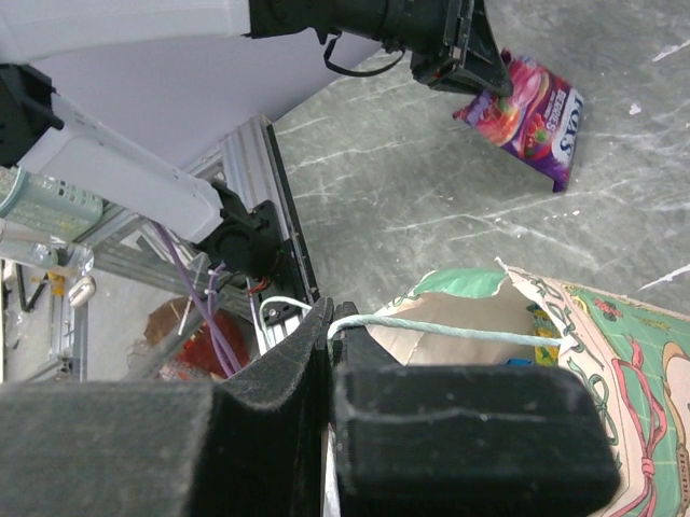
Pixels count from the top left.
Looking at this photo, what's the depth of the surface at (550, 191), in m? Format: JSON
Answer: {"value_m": 0.481}
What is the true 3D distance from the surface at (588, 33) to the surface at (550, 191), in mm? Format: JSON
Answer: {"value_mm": 220}
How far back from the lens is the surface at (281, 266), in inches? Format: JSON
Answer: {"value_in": 24.2}
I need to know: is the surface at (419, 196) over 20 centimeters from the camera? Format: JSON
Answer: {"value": true}
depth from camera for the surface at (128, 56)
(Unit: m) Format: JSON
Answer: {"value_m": 0.610}
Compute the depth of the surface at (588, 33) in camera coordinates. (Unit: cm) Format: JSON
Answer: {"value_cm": 52.5}
